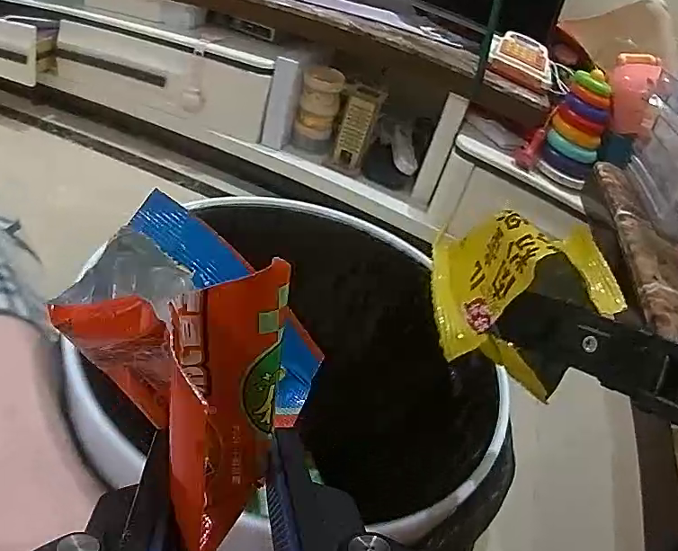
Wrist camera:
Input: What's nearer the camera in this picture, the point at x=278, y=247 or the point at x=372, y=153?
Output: the point at x=278, y=247
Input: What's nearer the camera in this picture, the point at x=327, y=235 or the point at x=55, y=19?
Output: the point at x=327, y=235
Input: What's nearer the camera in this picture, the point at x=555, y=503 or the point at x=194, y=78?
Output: the point at x=555, y=503
